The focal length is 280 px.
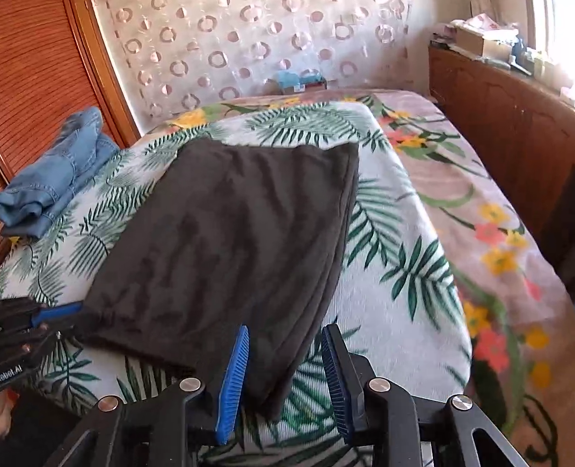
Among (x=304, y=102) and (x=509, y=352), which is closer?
(x=509, y=352)

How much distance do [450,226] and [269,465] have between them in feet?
1.93

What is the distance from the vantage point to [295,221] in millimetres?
230

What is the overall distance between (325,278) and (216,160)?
0.21m

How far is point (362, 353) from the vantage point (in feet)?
0.47

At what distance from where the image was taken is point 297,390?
135mm

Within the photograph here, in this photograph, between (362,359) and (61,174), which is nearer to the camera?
(362,359)

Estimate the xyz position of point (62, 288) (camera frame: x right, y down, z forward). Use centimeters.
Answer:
(-24.8, 5.2, 23.8)

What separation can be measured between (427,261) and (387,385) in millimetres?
126

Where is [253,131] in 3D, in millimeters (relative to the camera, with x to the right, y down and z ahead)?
(-53, -163, 431)

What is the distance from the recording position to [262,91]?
1.95 metres

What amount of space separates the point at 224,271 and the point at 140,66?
238.8cm

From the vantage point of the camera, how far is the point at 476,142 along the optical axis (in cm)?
131.3

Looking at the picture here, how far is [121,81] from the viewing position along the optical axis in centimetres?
184.7

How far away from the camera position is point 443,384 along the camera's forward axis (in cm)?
11.7

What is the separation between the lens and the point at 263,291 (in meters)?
0.18

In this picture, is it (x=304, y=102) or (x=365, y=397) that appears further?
(x=304, y=102)
